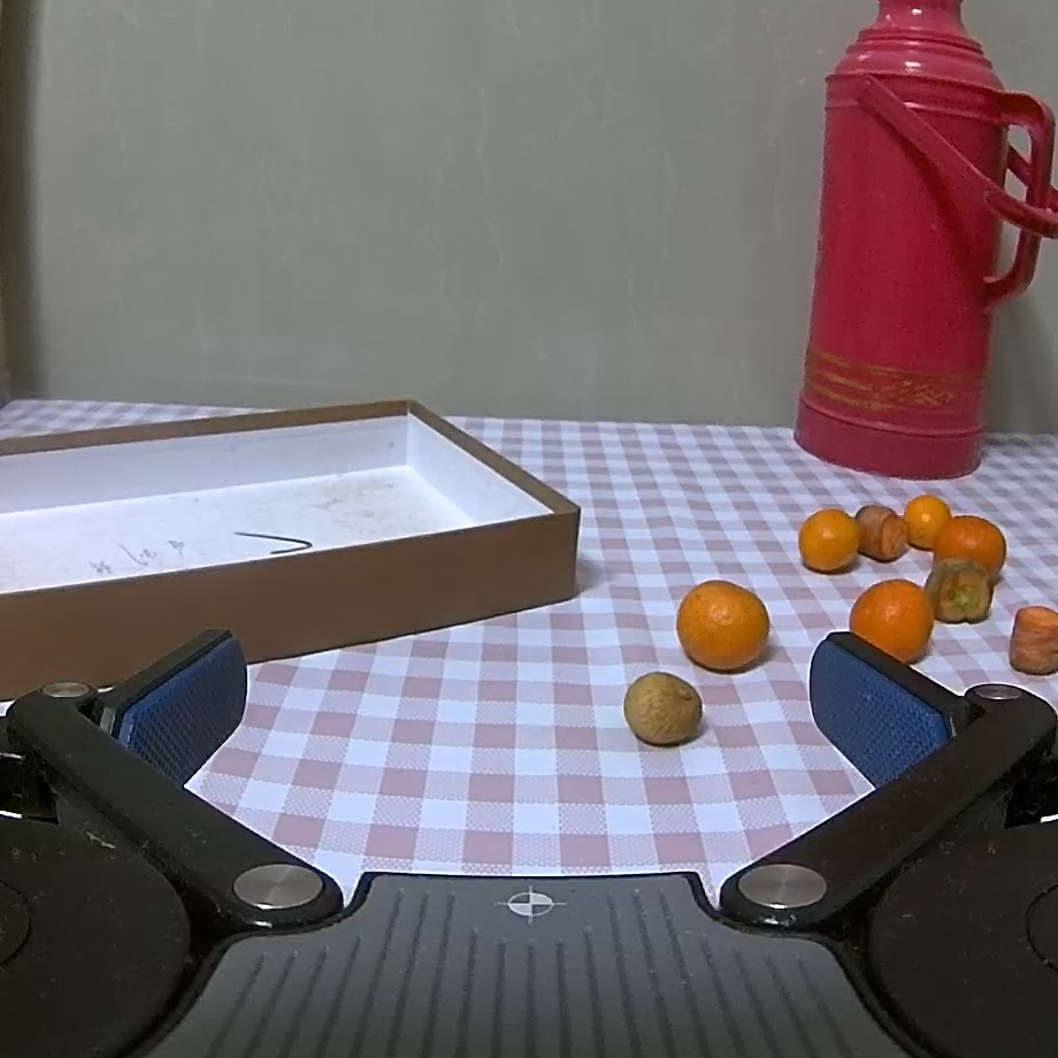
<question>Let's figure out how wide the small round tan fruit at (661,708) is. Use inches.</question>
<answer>roughly 1.1 in</answer>
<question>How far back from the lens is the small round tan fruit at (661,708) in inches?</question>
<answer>Its depth is about 11.4 in.</answer>
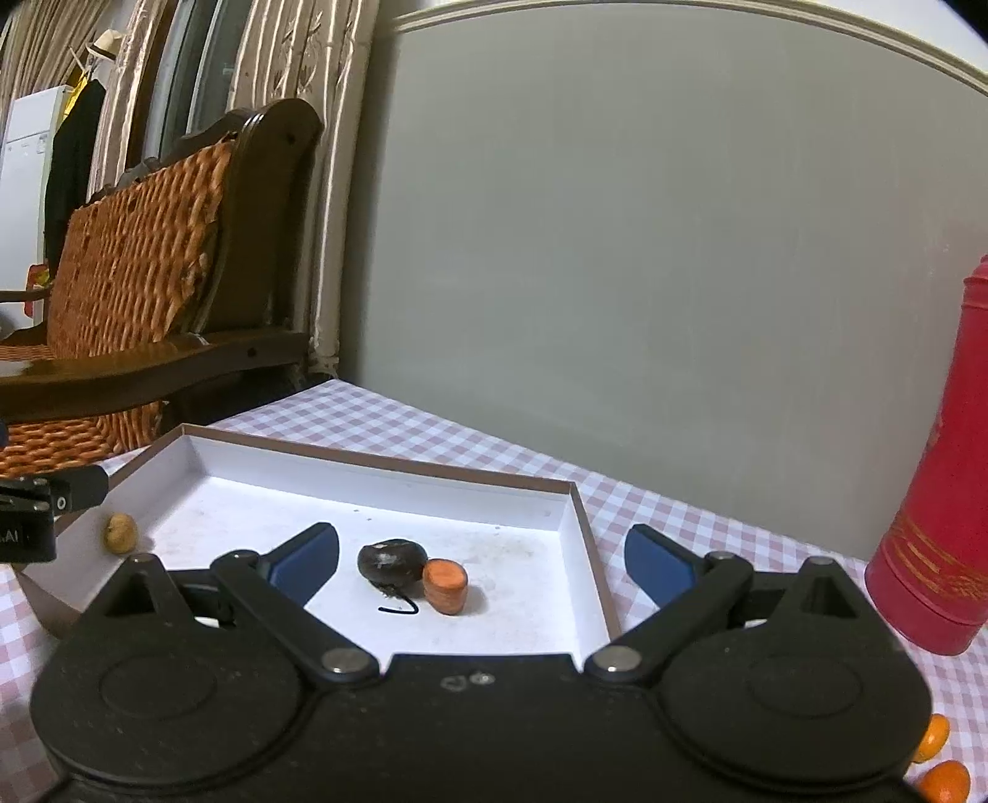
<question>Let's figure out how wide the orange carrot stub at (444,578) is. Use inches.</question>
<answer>roughly 1.0 in</answer>
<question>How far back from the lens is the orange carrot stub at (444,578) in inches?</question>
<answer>Its depth is about 10.0 in.</answer>
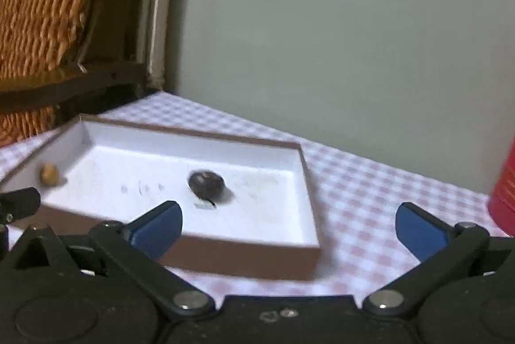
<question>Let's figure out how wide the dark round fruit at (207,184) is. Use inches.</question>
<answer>roughly 1.7 in</answer>
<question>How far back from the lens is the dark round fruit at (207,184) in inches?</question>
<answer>Its depth is about 14.2 in.</answer>
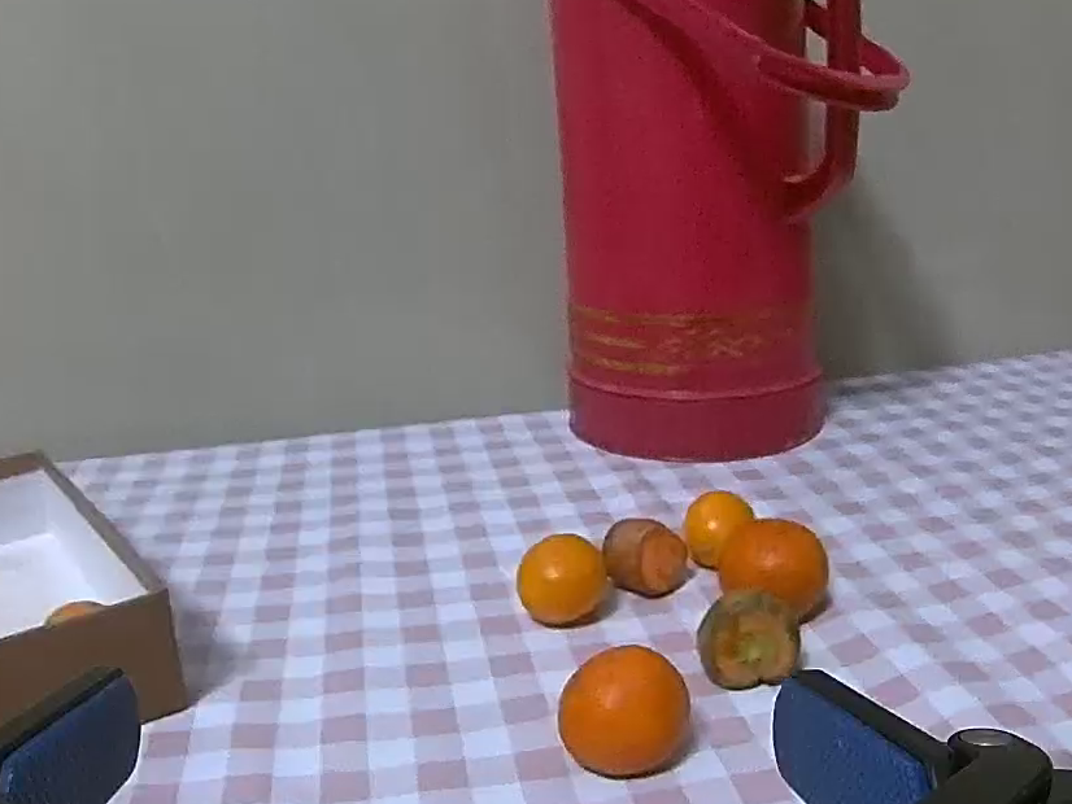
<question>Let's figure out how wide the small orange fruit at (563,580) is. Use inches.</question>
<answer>roughly 1.3 in</answer>
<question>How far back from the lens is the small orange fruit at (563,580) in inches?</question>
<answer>Its depth is about 13.9 in.</answer>
